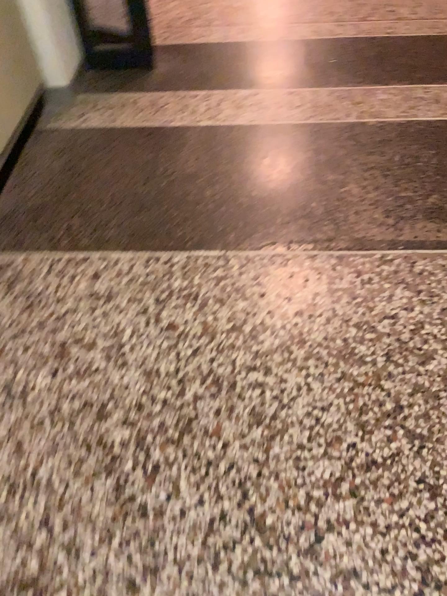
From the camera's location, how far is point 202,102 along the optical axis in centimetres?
225

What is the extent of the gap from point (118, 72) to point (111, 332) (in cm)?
158

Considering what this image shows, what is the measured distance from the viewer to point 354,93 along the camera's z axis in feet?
7.32

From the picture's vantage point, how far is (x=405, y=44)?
254cm

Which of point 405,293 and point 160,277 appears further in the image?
point 160,277

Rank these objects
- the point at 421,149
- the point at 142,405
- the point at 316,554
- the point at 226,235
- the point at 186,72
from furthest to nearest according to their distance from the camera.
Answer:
the point at 186,72 > the point at 421,149 > the point at 226,235 > the point at 142,405 > the point at 316,554

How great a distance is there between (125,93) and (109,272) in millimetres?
1143

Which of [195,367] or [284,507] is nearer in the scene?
[284,507]

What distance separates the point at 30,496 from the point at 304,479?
642mm

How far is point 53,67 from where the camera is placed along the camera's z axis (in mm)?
2174

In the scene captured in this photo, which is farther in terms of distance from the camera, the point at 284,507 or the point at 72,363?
the point at 72,363

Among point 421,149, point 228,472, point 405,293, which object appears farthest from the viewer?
point 421,149

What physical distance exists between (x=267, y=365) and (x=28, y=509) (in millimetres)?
679

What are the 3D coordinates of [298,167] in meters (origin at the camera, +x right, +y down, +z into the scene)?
(0.29, -0.47, 1.89)

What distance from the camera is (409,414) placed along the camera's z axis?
1229mm

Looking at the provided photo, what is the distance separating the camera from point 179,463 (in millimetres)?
1187

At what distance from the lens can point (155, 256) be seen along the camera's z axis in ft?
5.35

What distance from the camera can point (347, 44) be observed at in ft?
8.41

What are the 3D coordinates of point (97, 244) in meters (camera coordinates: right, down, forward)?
(-0.42, -0.16, 1.68)

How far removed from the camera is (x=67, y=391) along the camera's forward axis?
4.35 feet

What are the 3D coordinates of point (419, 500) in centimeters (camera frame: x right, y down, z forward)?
(44, 47, 110)

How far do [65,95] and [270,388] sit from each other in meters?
1.79

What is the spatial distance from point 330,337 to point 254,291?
274mm
